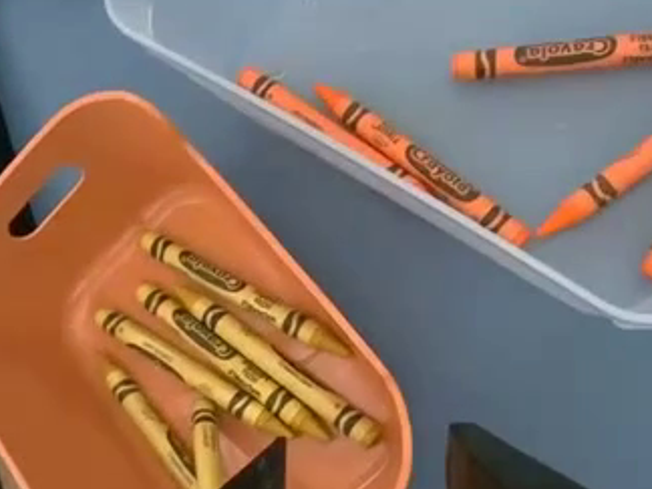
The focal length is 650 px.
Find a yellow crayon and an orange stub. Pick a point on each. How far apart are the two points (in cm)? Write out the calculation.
Yellow crayon: at (170, 252), depth ≈ 23.6 cm
Orange stub: at (389, 145), depth ≈ 21.7 cm
Offset in the image plane ≈ 8.3 cm
Depth offset = 23.6 − 21.7 = 1.9 cm
Straight-line distance = √(offset in the image plane² + depth offset²) = √(8.3² + 1.9²) = 8.5 cm
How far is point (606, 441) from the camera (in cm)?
19.5
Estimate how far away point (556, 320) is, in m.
0.20
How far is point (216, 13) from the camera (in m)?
0.23
